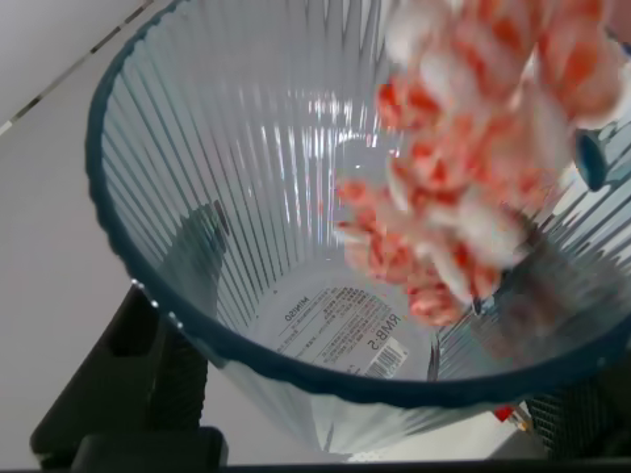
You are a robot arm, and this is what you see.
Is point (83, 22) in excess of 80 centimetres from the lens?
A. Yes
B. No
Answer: B.
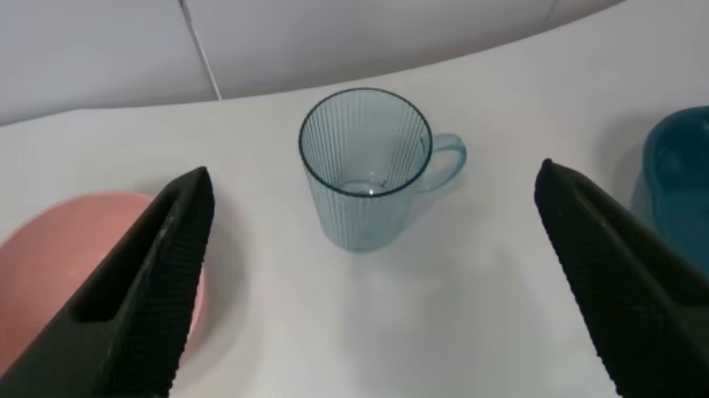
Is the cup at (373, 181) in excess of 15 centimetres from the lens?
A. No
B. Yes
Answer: B.
